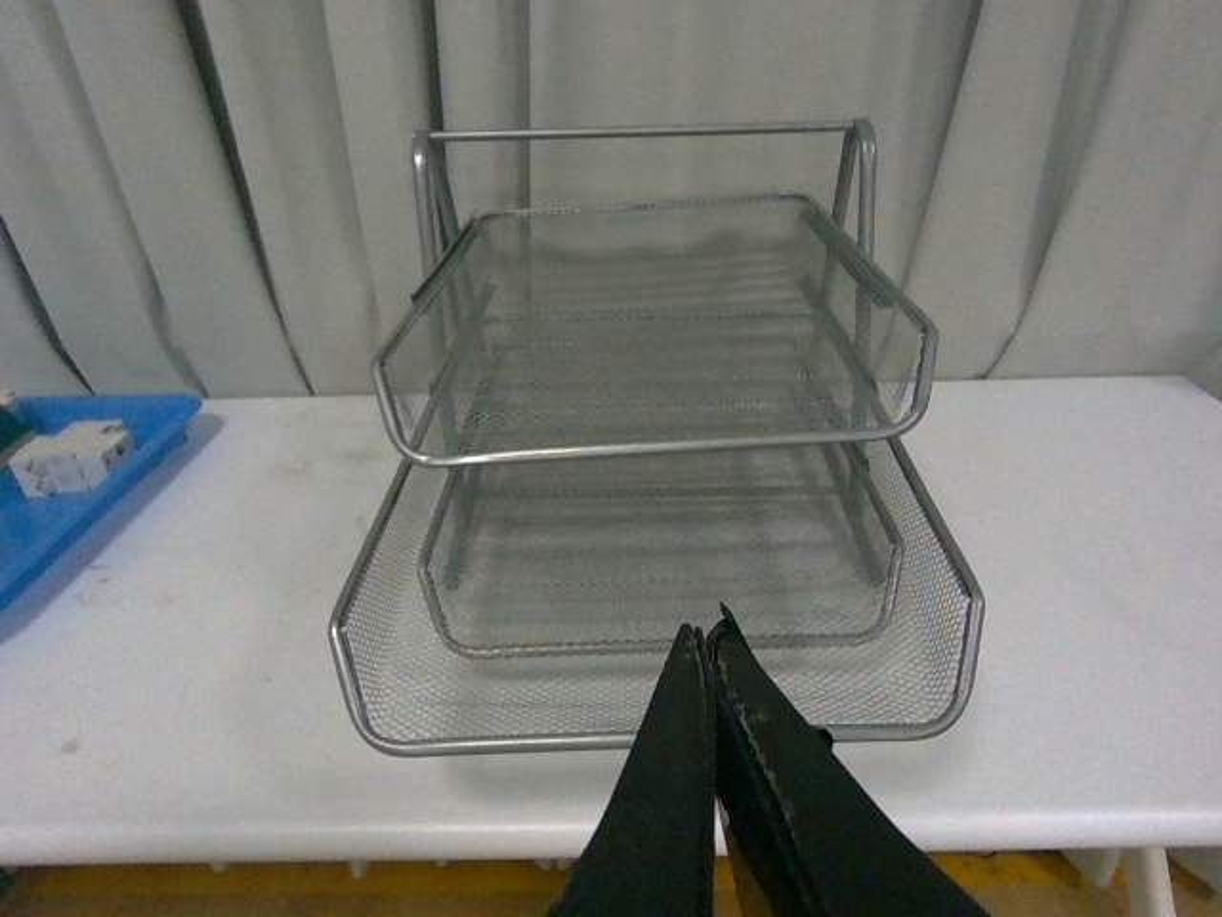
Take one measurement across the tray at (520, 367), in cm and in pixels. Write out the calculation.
Real size ≈ 26.1 cm
Opposite edges: (386, 345), (920, 311)
Apparent size = √((920 - 386)² + (345 - 311)²) = 535 px
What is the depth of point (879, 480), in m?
0.406
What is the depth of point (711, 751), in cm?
7.5
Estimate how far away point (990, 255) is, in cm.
64.5
